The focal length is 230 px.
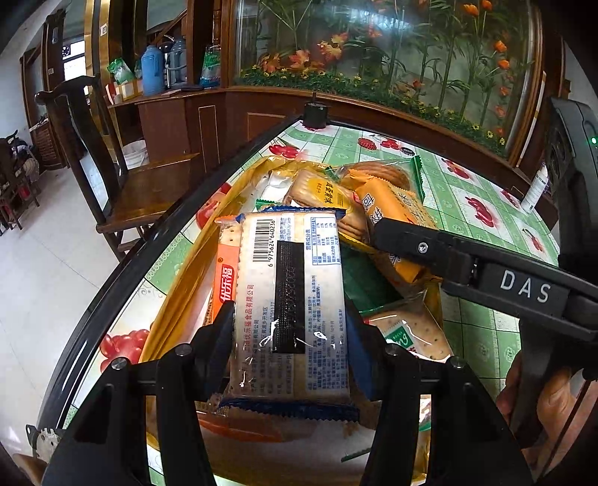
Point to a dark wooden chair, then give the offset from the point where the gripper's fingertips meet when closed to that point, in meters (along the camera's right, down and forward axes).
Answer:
(112, 187), offset (-0.670, -0.256, 0.547)

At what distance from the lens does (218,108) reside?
3.733 feet

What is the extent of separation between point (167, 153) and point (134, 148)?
1.387 feet

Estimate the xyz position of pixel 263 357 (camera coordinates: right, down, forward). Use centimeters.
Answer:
(-1.0, 4.9, 9.2)

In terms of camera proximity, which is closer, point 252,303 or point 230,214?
point 252,303

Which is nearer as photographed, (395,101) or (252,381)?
(252,381)

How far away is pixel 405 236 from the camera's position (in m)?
0.10

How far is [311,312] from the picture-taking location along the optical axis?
10.5cm

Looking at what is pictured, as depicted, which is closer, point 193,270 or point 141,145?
point 193,270

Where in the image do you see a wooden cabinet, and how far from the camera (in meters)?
(374, 112), 0.977 meters

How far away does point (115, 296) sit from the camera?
0.511 ft

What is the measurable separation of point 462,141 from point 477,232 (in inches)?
41.06

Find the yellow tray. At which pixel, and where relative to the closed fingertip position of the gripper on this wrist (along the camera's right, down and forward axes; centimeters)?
[179, 295], offset (-7.0, -0.1, 0.7)

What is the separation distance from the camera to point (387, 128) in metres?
1.01

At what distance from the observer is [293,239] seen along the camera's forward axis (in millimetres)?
126

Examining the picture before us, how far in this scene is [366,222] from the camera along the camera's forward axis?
0.15 meters

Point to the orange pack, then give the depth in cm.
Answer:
[389,200], 13.4 cm

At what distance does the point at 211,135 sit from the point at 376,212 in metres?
1.38

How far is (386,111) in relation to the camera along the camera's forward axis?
0.95 meters

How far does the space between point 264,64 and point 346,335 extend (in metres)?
1.38

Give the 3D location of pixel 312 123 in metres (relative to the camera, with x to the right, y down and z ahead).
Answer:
(0.059, -0.288, 0.491)
